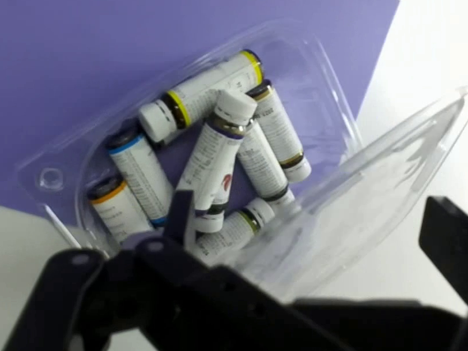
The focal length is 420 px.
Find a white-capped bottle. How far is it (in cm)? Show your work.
Pixel: (184, 105)
Edge pixels: (144, 128), (259, 60)
Apparent size = √((259 - 144)² + (128 - 60)²) = 134 px
Actual size ≈ 7.9 cm
Distance from the camera = focal length · actual size / apparent size = 420 · 7.9 / 134 = 24.8 cm
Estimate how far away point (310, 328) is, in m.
0.08
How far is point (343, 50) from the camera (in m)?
0.34
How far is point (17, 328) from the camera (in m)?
0.09
